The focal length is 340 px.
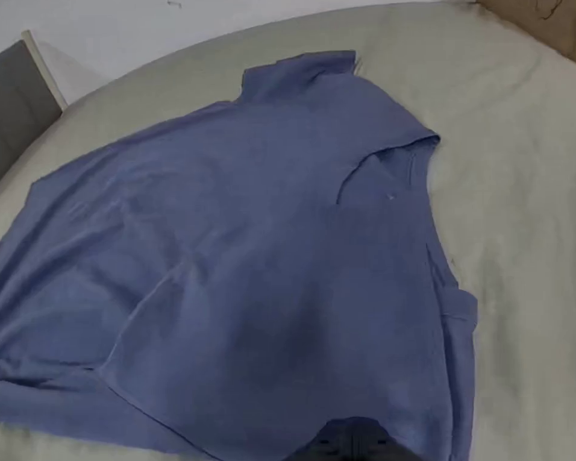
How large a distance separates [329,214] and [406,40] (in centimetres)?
48.6

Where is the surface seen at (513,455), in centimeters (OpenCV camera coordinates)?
(10.6, 10.7, 11.4)

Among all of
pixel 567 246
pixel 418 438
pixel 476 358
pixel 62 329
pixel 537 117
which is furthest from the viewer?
pixel 537 117

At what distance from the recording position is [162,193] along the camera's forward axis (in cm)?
35.3

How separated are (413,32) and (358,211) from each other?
0.547m

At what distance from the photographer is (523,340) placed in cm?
15.3

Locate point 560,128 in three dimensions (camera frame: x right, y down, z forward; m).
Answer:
(0.284, -0.124, 0.282)

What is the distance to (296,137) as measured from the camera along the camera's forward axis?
0.355 metres

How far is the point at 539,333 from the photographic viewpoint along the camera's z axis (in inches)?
6.02

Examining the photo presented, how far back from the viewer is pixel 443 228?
0.746ft

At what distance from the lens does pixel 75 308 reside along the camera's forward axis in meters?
0.268

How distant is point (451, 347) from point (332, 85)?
36.3 centimetres

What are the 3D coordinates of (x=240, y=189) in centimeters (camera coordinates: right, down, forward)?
(-4.5, -3.8, 31.7)

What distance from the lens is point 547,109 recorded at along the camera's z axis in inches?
12.24

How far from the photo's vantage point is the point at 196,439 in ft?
0.540

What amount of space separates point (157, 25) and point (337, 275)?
117.7 cm

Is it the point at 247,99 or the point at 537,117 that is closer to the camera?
the point at 537,117

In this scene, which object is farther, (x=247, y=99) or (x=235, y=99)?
(x=235, y=99)

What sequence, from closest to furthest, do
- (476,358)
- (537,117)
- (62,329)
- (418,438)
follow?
1. (418,438)
2. (476,358)
3. (62,329)
4. (537,117)

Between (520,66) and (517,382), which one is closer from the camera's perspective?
(517,382)

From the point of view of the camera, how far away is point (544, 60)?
421 mm

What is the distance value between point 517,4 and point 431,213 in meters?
0.758

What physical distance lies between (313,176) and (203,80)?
47.0 cm
